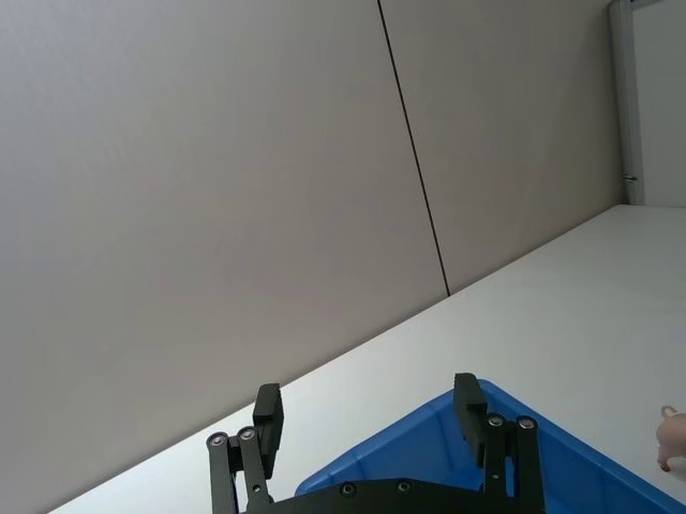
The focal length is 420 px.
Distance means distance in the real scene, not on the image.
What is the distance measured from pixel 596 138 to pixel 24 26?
82.6cm

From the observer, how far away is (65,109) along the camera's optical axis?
41.3 cm

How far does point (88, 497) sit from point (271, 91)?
49.3cm

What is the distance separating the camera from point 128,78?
0.43 meters

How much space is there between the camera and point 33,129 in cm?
40.4

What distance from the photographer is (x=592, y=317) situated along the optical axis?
19.86 inches

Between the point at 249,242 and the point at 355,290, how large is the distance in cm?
16.3

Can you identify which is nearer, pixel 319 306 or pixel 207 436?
pixel 207 436

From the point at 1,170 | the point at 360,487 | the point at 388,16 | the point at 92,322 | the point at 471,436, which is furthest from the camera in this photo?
the point at 388,16

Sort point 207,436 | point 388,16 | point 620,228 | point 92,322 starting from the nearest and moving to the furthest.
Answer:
point 92,322 → point 207,436 → point 388,16 → point 620,228

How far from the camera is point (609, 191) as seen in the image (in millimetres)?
783

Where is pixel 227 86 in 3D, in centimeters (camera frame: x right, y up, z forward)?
(-13.2, 18.6, 47.5)

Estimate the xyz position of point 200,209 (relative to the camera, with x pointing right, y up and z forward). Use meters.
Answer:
(-0.164, 0.047, 0.482)

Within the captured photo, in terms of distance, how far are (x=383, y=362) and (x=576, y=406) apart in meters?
0.22

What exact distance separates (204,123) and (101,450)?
0.38 metres

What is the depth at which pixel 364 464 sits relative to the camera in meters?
0.31

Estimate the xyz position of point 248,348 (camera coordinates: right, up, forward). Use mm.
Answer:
(-121, -122, 527)

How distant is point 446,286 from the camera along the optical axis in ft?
2.15

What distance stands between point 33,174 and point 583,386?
0.57 m

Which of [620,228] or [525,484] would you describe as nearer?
[525,484]

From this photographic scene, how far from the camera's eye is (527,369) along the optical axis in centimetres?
45.2

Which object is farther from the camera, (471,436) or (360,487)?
(471,436)

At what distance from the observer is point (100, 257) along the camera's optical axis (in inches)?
17.43
